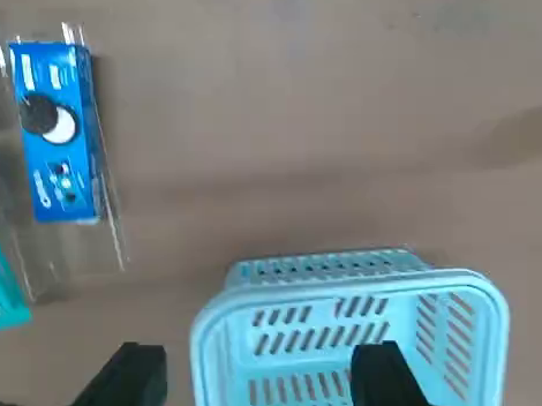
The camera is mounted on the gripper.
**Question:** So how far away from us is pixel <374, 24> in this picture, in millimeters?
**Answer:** 534 mm.

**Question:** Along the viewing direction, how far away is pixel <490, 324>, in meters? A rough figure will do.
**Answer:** 0.45 m.

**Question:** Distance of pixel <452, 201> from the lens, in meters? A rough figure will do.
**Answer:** 0.60 m.

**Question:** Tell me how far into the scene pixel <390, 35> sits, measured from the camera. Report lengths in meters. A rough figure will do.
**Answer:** 0.54 m.

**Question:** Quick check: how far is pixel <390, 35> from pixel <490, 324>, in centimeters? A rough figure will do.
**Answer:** 35 cm.

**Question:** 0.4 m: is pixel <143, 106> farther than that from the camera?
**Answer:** Yep.

